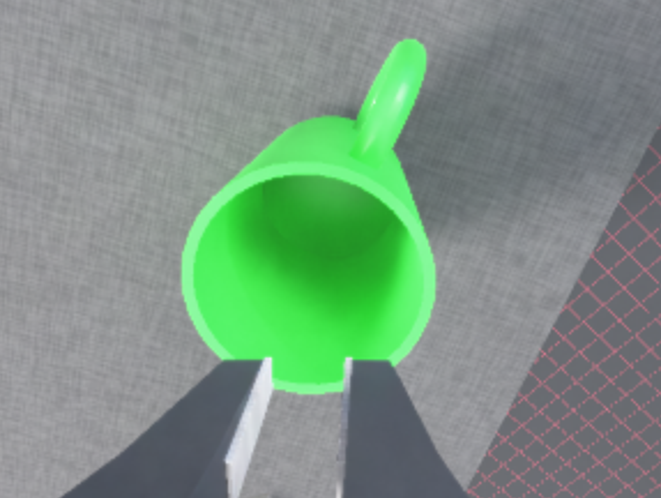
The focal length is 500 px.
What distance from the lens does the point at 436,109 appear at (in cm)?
21.5

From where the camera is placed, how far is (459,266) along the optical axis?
24.1cm

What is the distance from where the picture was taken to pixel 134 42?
0.703ft

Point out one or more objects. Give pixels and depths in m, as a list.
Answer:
- mug (318, 245): 0.238 m

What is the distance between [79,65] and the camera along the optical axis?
8.64 inches

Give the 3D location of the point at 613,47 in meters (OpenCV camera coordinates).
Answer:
(0.121, -0.086, 0.201)

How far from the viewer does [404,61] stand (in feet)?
0.442

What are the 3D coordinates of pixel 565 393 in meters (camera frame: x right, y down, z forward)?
(0.128, 0.077, 0.264)

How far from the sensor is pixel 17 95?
0.226 metres

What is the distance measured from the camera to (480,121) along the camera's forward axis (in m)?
0.216

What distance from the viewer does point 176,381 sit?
0.905 feet
